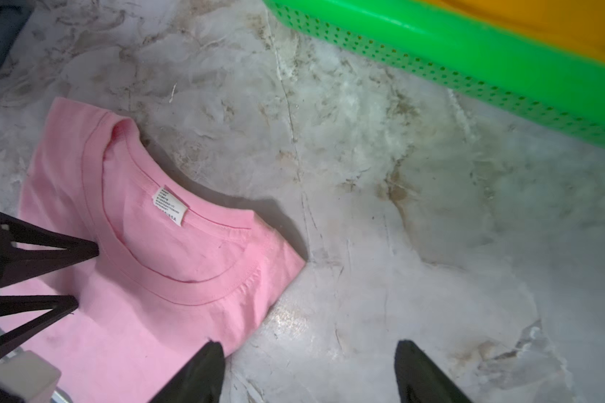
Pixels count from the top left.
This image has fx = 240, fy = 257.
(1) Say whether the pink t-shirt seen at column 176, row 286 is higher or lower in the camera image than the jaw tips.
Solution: higher
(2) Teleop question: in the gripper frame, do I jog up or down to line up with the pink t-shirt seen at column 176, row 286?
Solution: down
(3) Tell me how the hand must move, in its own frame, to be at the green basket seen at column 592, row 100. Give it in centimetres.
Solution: right by 9.8; up by 8.3; forward by 3.2
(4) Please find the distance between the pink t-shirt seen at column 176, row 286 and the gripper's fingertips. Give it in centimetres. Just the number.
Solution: 16.7
